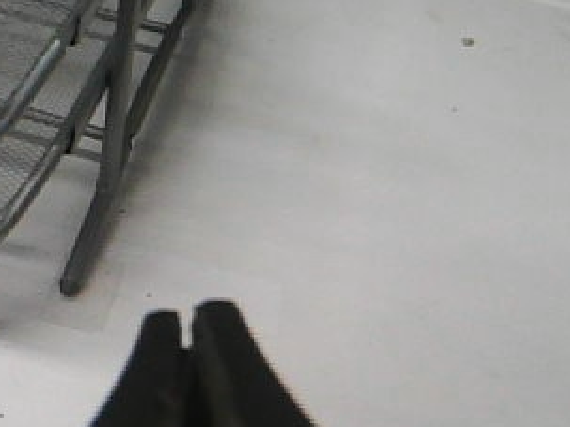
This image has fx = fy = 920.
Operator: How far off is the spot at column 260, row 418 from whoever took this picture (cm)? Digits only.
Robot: 8.6
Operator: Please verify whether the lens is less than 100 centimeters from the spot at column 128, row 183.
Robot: yes
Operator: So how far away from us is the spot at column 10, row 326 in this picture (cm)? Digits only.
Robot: 40.1
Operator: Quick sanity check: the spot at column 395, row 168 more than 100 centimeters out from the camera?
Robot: no
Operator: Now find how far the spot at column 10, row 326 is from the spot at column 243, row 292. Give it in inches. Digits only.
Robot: 4.2
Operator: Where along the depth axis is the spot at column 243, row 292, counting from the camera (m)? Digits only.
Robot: 0.438
